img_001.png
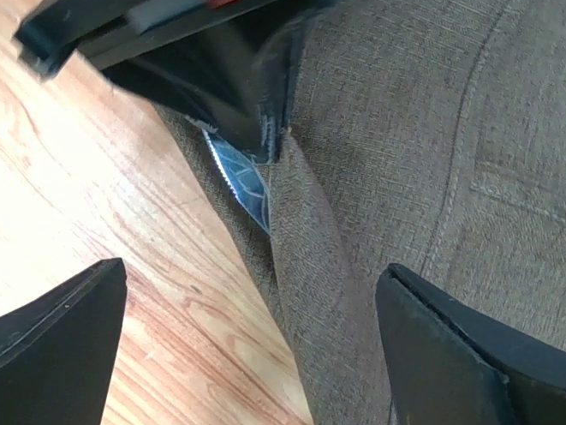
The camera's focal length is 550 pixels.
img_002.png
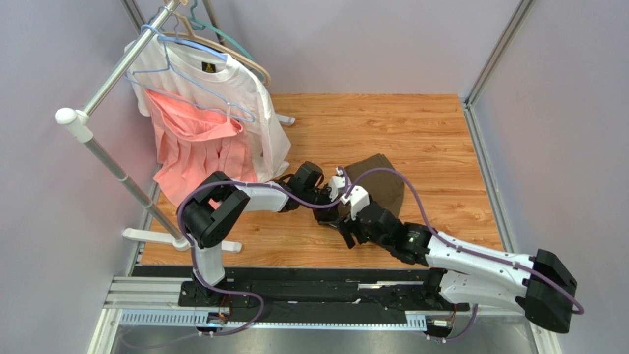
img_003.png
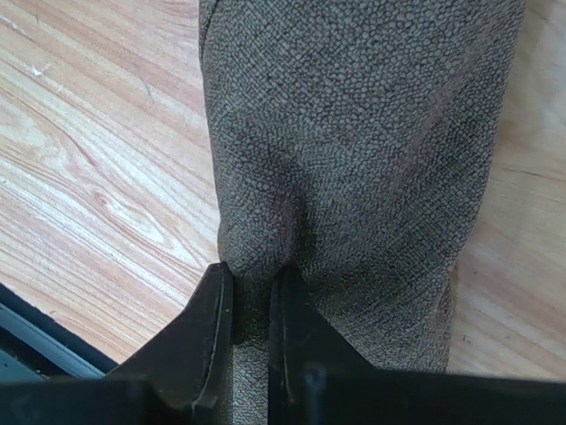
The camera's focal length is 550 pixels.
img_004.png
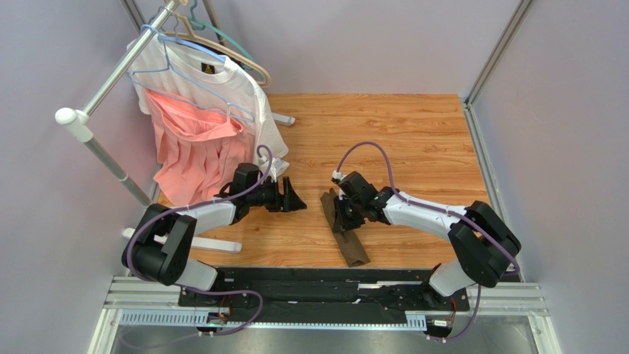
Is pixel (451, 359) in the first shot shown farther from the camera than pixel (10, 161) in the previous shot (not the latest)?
No.
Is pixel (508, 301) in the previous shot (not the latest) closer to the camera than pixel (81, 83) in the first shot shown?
Yes.
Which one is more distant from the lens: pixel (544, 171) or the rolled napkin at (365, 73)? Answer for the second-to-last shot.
Pixel (544, 171).
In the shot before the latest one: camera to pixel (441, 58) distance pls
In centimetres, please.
Around 11.2 cm.
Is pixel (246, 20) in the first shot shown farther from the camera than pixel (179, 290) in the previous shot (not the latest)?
No.
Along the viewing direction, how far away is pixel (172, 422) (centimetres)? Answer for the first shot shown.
Around 23.1 cm.
